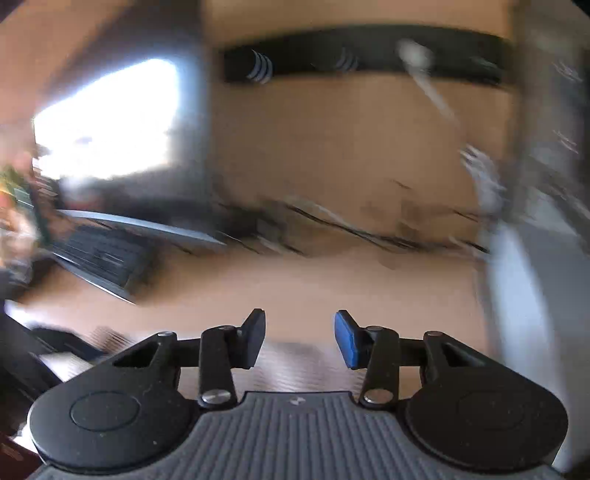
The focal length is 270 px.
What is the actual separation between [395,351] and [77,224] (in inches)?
30.65

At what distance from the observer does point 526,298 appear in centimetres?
19.8

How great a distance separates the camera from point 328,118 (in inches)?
15.97

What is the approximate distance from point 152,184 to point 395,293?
0.387 meters

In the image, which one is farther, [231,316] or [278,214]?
[278,214]

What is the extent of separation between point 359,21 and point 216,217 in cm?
35.7

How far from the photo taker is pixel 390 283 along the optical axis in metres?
0.374

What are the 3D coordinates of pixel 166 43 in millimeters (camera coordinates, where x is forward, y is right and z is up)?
(247, -171, 265)

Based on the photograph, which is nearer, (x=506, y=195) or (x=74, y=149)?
(x=506, y=195)

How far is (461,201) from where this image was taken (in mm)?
382

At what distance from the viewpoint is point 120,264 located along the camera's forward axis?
412 millimetres

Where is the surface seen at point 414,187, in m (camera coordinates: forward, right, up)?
(0.404, 0.180, 0.100)

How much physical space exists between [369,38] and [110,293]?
1.920ft

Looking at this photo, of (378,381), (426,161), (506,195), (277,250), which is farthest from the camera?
(277,250)

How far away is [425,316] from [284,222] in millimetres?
290

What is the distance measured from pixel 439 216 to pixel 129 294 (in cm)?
52.0

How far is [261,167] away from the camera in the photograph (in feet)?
1.639

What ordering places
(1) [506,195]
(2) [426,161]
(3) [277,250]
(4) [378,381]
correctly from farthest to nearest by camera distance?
(3) [277,250] > (2) [426,161] > (1) [506,195] > (4) [378,381]

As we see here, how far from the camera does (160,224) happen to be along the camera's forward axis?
0.394 m

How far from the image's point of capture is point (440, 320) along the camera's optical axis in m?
0.307

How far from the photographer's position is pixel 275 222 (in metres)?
0.481

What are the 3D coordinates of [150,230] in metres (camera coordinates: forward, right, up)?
(0.406, -0.246, 0.033)

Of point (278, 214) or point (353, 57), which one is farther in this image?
point (278, 214)
